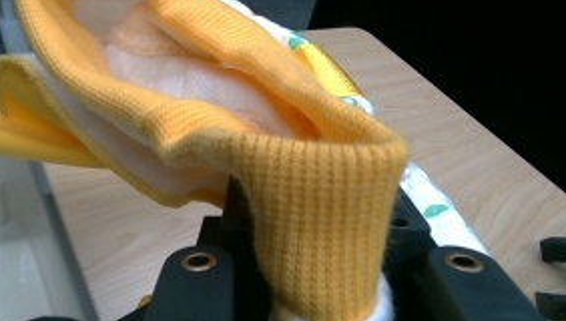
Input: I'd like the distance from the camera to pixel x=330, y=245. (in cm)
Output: ~6.7cm
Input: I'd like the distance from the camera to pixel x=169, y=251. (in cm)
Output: ~30.0cm
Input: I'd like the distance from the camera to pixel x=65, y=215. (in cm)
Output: ~29.4cm
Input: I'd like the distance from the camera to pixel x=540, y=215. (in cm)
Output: ~46.1cm
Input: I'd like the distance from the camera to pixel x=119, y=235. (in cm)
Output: ~29.6cm
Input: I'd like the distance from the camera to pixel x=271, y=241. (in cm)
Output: ~6.8cm
